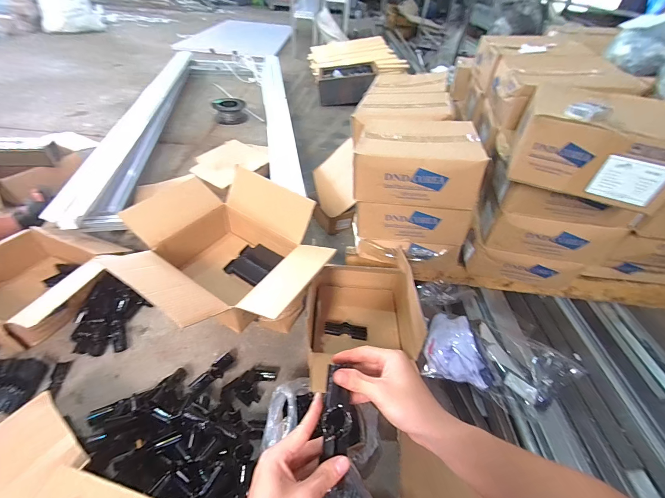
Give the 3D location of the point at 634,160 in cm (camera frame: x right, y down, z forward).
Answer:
(55.9, -16.4, 54.9)

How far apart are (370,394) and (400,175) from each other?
52.8 cm

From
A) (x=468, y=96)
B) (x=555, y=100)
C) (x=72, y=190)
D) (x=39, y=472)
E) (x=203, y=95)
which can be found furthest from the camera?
(x=203, y=95)

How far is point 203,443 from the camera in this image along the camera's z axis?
0.68m

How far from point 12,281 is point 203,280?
673 mm

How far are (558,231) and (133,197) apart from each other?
1.61m

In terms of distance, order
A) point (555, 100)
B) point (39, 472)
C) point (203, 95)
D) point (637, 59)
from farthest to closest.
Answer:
point (203, 95) → point (637, 59) → point (555, 100) → point (39, 472)

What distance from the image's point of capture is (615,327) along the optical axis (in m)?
0.97

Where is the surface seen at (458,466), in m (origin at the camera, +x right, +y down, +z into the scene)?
(0.136, 0.235, 0.321)

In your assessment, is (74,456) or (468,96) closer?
(74,456)

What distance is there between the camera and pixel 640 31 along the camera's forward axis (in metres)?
0.81

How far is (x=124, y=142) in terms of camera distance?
139.6 centimetres

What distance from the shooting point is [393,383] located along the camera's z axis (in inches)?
13.72

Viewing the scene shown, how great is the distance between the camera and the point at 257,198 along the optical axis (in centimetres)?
90.5

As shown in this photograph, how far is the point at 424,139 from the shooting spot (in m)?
0.80

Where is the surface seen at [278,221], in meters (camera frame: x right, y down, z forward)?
(-0.164, -0.082, 0.898)

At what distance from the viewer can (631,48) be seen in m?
0.83

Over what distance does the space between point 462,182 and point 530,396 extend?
55.2 cm

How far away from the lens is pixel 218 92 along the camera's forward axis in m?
2.27

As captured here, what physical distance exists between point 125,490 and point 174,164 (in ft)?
5.00

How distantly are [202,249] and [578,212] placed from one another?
1.06 metres

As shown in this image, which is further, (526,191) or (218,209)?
(218,209)

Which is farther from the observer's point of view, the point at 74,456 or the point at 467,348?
the point at 467,348
